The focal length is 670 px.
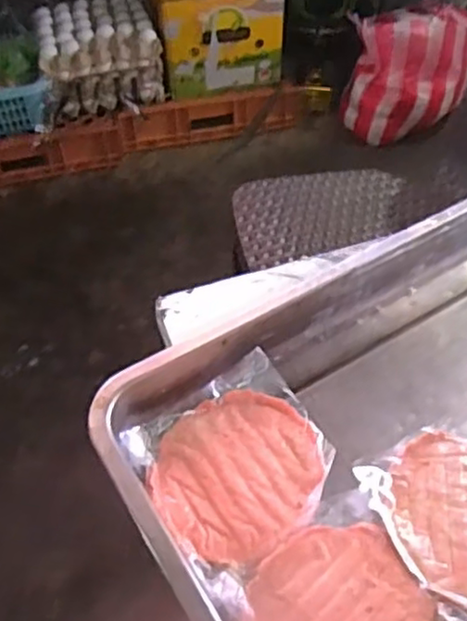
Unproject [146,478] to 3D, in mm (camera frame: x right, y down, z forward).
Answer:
(-55, 108, 437)

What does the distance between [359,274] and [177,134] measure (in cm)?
125.0

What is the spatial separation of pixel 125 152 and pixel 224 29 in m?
0.389

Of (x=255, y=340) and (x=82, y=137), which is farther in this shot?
(x=82, y=137)

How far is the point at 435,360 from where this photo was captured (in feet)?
1.685

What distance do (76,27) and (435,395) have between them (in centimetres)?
146.8

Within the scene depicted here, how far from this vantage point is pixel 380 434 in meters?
0.465

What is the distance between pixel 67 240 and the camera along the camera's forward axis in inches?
65.88

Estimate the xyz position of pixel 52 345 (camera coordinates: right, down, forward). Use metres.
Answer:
(-0.444, 0.085, 1.659)

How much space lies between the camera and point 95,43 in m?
1.596

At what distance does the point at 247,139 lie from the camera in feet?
5.680

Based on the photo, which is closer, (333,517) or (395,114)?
(333,517)

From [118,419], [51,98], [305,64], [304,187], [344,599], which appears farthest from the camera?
[305,64]

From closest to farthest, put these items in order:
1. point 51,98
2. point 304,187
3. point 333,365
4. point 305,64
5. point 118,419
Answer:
point 118,419 → point 333,365 → point 304,187 → point 51,98 → point 305,64

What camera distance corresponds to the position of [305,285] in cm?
50.8

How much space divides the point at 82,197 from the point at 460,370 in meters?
1.326

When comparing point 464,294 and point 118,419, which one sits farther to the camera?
point 464,294

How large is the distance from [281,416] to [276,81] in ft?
4.630

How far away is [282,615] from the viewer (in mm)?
392

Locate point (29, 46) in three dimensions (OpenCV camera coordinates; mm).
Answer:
(-498, -643, 1608)

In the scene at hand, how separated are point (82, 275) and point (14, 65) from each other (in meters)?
0.531

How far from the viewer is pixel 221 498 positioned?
0.433 meters

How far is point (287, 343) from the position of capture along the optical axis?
0.508 m
